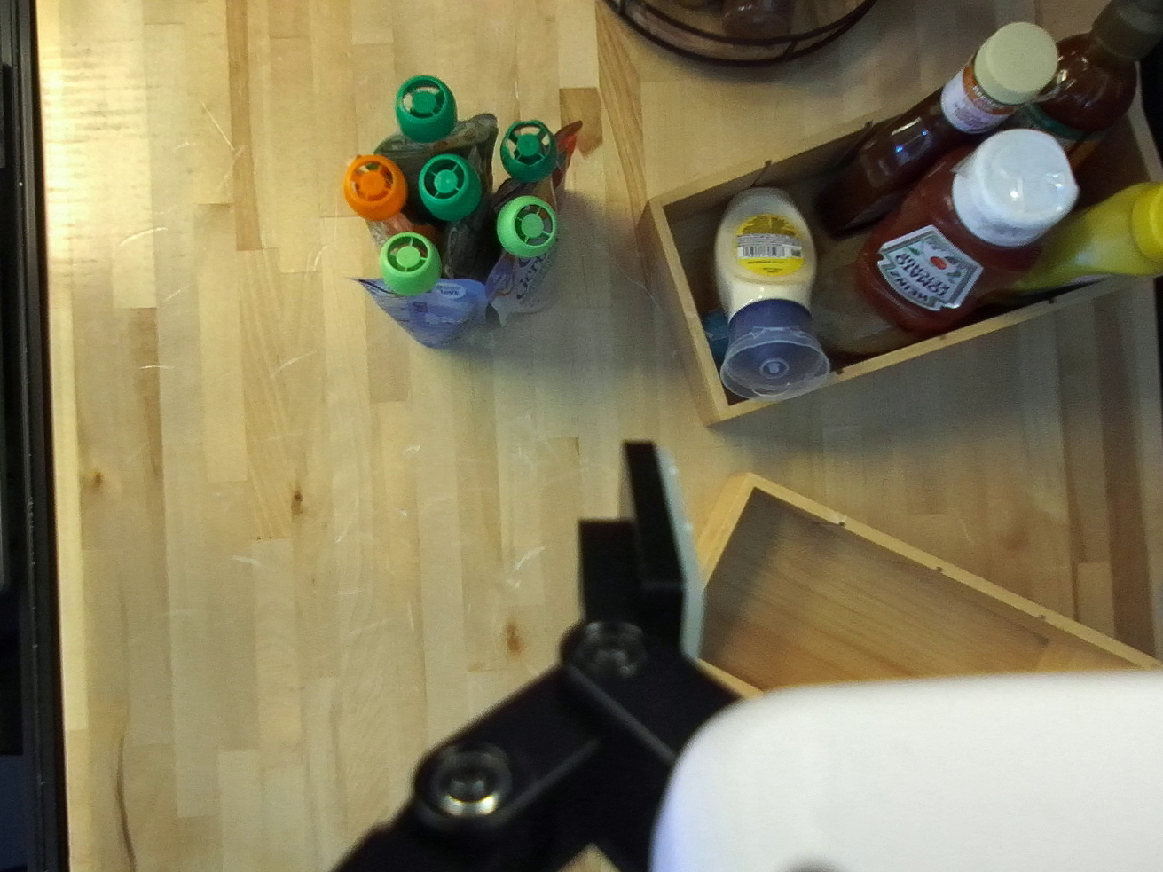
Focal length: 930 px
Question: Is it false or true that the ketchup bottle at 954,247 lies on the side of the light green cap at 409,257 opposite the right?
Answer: false

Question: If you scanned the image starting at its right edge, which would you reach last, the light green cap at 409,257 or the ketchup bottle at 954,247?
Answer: the light green cap

